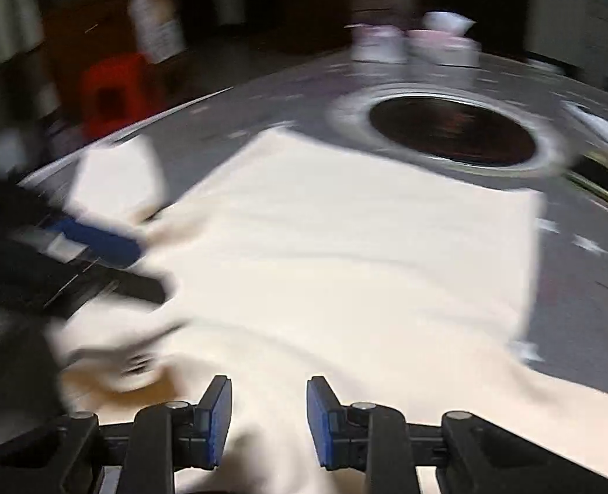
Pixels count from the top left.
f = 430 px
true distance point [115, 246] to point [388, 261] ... 178 mm
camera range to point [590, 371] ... 222 mm
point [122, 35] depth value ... 2013 mm
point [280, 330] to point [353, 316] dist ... 44 mm
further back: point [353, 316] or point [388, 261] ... Point [388, 261]
